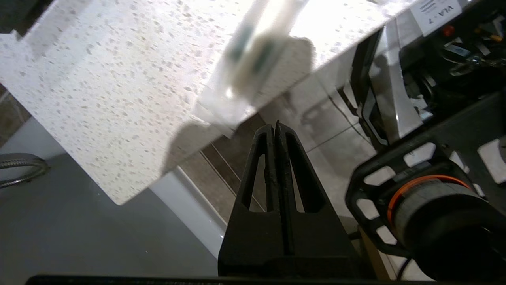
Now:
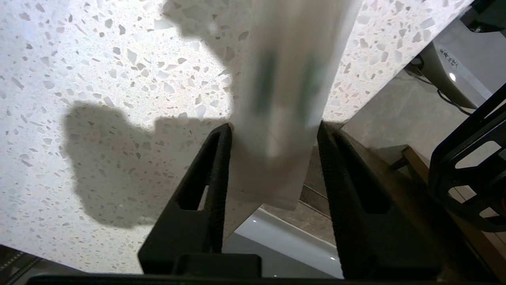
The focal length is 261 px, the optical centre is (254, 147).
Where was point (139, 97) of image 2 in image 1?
[179, 32]
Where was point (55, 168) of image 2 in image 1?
[104, 61]
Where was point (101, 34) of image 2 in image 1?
out of view
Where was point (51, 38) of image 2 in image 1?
out of view
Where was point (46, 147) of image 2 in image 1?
[107, 44]
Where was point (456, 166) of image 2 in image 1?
[364, 180]
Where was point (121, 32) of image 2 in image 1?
out of view
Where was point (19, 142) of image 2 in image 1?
[93, 35]
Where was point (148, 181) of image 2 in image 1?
[158, 90]
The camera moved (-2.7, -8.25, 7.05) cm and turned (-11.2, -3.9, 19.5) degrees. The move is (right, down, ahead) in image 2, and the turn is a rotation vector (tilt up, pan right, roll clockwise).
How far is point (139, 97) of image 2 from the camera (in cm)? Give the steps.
In image 1: (179, 32)
Lens distortion: small
Without the rotation = (179, 32) rotated by (11.2, 3.9, -19.5) degrees = (146, 2)
Disparity in y = 2 - 97 = -95 px
Pixels from centre = 2 - 147 = -145 px
Depth = (focal length * move down - pixels from centre * move ahead) / disparity = (261 * (-8.25) - (-145) * 7.05) / (-95) = (-2153.25 - (-1022.25)) / (-95) = -1131 / (-95) = 11.9 cm
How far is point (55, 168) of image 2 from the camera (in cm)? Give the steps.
In image 1: (104, 61)
Lens distortion: small
Without the rotation = (104, 61) rotated by (11.2, 3.9, -19.5) degrees = (89, 62)
Disparity in y = 62 - 168 = -106 px
Pixels from centre = 62 - 147 = -85 px
Depth = (focal length * move down - pixels from centre * move ahead) / disparity = (261 * (-8.25) - (-85) * 7.05) / (-106) = (-2153.25 - (-599.25)) / (-106) = -1554 / (-106) = 14.7 cm
